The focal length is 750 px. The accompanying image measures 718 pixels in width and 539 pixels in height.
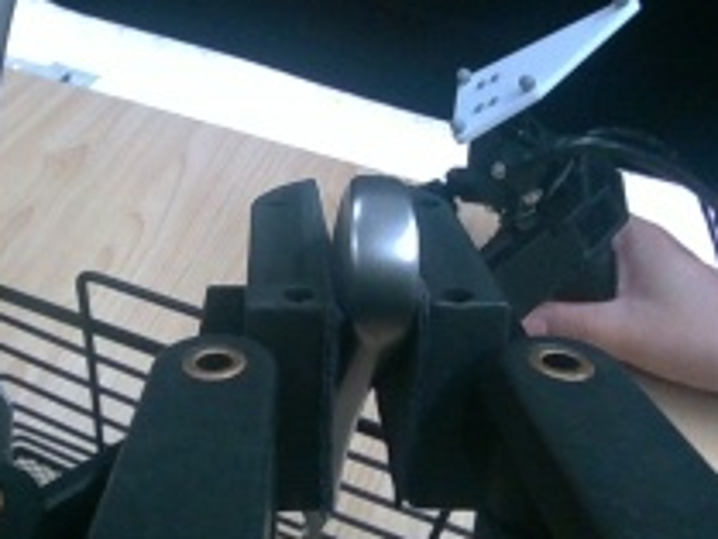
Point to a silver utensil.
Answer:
(379, 231)

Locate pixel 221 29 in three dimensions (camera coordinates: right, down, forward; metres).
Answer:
(-0.265, -0.463, 1.391)

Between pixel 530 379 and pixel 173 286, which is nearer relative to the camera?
pixel 530 379

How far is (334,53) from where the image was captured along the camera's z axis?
4.400 feet

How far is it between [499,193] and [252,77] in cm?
122.9

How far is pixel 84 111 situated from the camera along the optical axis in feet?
1.619

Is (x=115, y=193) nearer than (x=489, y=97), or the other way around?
(x=489, y=97)

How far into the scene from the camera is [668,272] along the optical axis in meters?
0.374

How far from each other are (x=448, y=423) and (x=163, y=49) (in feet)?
5.162

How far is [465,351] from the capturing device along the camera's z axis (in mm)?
84

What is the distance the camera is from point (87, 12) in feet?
4.809

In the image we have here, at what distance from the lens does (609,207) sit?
340 mm

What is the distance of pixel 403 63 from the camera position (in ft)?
4.290

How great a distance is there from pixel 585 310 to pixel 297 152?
0.717 feet

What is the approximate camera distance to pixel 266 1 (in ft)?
4.340

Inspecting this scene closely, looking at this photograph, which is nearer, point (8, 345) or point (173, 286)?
point (8, 345)

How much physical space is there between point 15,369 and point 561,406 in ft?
1.078

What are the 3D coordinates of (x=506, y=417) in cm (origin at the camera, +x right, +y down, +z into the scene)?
(1.4, 1.4, 7.5)
